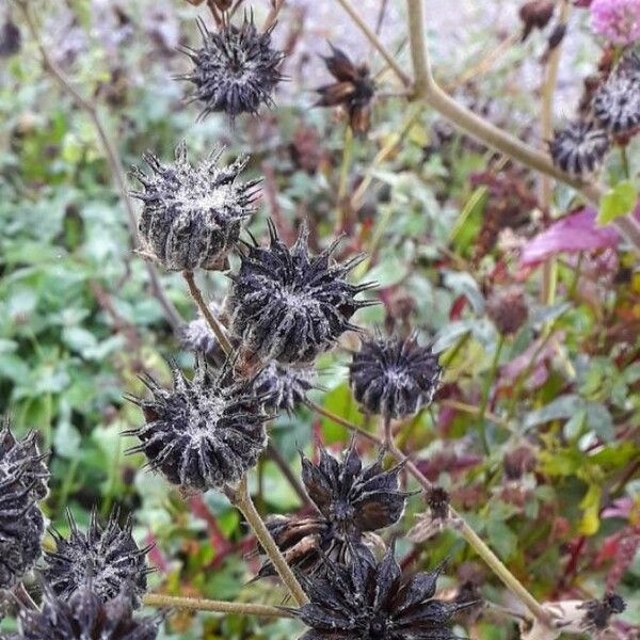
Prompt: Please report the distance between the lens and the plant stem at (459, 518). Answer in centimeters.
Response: The estimated depth of the plant stem at (459, 518) from the camera is 27.6 cm.

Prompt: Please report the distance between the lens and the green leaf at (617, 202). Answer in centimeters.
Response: The estimated depth of the green leaf at (617, 202) from the camera is 30.4 cm.

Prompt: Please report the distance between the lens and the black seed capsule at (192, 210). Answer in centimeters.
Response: The estimated depth of the black seed capsule at (192, 210) from the camera is 24.1 cm.

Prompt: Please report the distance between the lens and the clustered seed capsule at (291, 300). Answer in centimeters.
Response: The estimated depth of the clustered seed capsule at (291, 300) from the camera is 24.6 cm.

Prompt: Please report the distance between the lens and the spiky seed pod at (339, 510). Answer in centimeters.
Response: The estimated depth of the spiky seed pod at (339, 510) from the camera is 25.6 cm.

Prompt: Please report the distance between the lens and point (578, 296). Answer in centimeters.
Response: The estimated depth of point (578, 296) from the camera is 38.7 cm.

